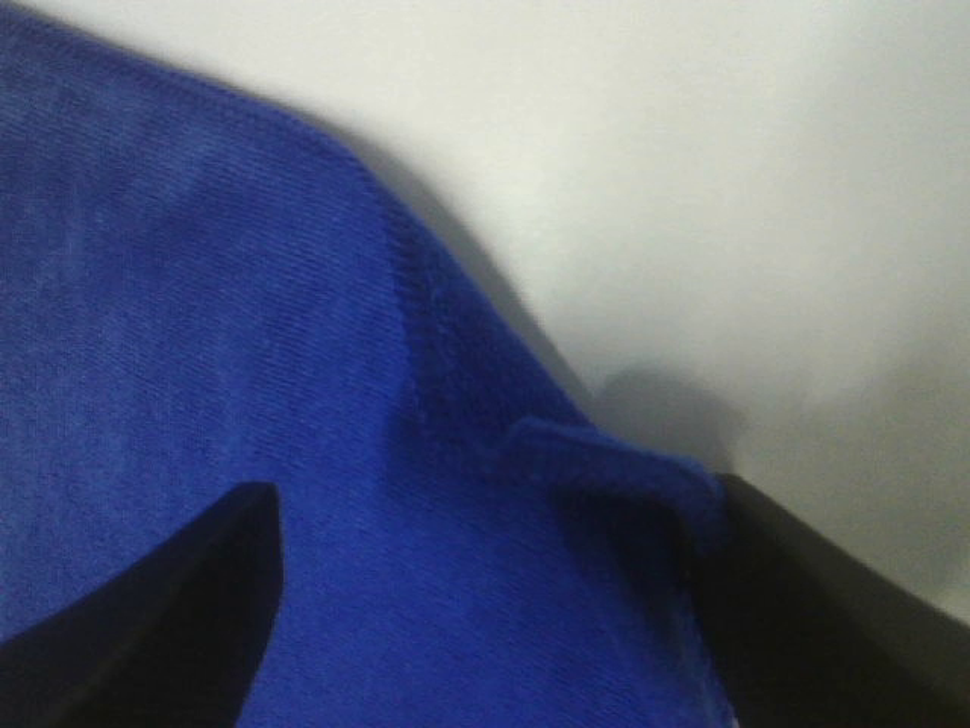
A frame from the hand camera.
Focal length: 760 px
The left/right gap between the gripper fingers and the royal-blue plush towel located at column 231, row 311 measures 4.6 centimeters to the left.
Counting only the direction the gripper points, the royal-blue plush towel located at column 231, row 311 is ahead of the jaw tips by 3.2 centimeters.
